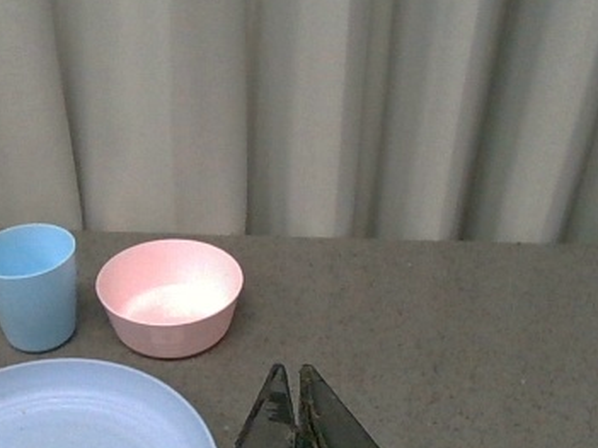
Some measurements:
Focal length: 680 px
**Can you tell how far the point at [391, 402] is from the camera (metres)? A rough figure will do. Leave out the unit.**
0.50

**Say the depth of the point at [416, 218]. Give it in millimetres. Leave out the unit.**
725

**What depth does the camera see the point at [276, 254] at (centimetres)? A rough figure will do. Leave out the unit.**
68

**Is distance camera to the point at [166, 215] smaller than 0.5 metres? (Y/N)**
N

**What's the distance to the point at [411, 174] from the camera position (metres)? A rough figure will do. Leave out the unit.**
0.70

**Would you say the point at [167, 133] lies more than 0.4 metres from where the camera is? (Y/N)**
Y

